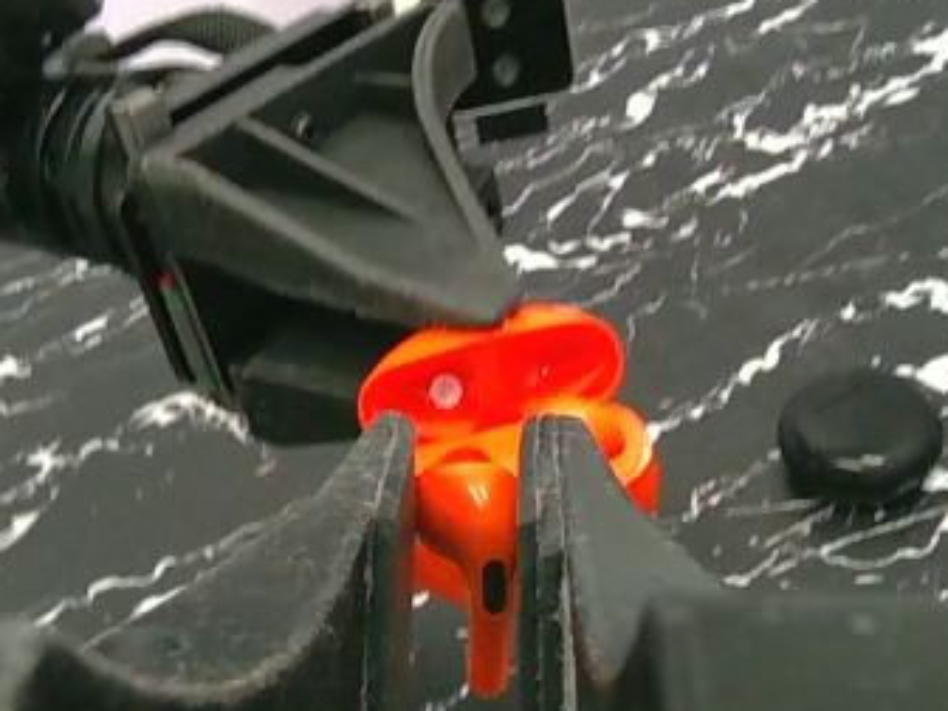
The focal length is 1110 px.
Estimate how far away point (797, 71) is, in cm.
56.0
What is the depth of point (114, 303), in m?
0.529
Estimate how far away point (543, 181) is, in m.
0.529
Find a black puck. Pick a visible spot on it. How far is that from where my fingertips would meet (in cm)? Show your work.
Where the fingertips would meet: at (477, 432), depth ≈ 14.9 cm
Black puck: at (859, 430), depth ≈ 33.3 cm
Forward = object depth - fingertip depth = 33.3 - 14.9 = 18.4 cm
Right of the fingertips ≈ 10.4 cm
Down from the fingertips ≈ 2.0 cm
Total distance = sqrt(forward^2 + right^2 + down^2) = sqrt(18.4^2 + 10.4^2 + 2.0^2) = 21.2 cm
